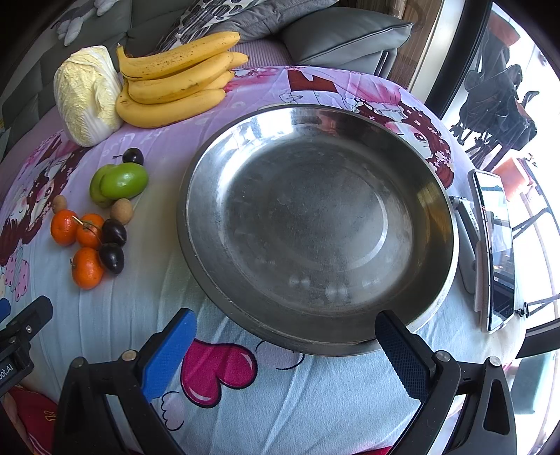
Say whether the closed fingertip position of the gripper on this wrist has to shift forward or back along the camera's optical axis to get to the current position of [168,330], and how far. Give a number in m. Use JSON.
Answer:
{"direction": "back", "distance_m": 0.052}

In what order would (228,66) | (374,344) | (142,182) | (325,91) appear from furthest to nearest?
(325,91) → (228,66) → (142,182) → (374,344)

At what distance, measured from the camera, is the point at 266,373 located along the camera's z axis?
121 millimetres

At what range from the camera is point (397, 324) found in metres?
0.09

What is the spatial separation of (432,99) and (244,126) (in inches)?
34.33

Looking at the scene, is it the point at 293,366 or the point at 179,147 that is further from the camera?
the point at 179,147

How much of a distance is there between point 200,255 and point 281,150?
0.472ft

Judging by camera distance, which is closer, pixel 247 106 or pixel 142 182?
pixel 142 182

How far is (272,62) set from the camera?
0.35 meters

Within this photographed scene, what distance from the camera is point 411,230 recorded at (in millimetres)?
173

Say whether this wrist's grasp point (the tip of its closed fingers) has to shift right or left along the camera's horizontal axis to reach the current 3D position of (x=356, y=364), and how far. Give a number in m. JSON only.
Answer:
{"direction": "right", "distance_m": 0.048}

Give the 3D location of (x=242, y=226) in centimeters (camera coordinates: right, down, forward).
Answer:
(-3.3, -1.6, 17.0)

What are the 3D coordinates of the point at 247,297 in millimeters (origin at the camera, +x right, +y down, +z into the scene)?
(-25, 35, 143)

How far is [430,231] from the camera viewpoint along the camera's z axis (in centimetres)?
16.2

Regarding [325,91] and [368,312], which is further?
[325,91]

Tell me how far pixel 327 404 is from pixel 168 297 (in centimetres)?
13.5

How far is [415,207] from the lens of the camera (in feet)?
0.58

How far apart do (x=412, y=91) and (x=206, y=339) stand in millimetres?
936

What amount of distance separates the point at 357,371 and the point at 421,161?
7.94 inches

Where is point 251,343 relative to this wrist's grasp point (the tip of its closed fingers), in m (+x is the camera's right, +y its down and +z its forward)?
(-0.023, 0.027, 0.001)

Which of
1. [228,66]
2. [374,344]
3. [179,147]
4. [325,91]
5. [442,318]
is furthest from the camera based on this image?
[325,91]

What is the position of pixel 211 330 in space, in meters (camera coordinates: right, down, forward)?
(-0.049, 0.057, 0.131)

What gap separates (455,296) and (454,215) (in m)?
0.07

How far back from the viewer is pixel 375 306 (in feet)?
0.47

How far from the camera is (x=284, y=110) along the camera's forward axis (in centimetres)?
19.6

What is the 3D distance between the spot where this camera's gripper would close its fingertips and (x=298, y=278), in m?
0.03

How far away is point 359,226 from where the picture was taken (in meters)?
0.18
